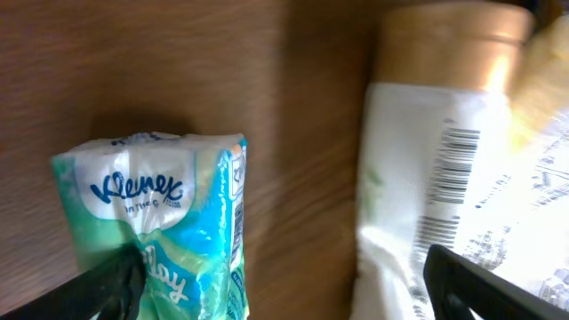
> Point (276, 135) and point (195, 256): which is further from the camera?
Point (276, 135).
> Point (143, 94) and point (379, 20): which is further from the camera?
Point (379, 20).
> Point (398, 55) and point (283, 250): which is further from the camera?
Point (283, 250).
> What distance is point (57, 198) from the camera at? Spell it out.
Ninety-seven millimetres.
> Length of the straight line joining point (379, 20) and point (276, 135)? Spell it out.
Sixty-eight millimetres.
